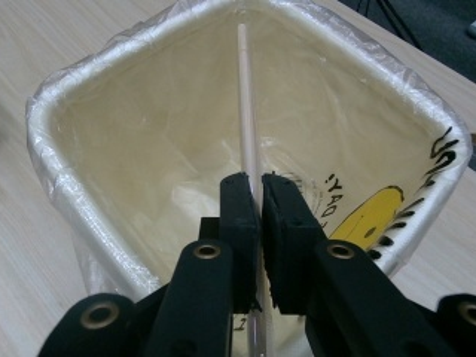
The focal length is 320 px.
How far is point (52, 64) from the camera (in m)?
0.35
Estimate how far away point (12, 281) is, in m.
0.25
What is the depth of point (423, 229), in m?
0.13
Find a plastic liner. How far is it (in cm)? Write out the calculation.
Position in the image: (52, 171)
Endpoints: (33, 161), (463, 121)
Size in the image = √((463 − 33)² + (161 − 121)²) = 432 px
True size ≈ 19.2 cm
Depth = focal length × true size / size in the image = 320 × 19.2 / 432 = 14.2 cm
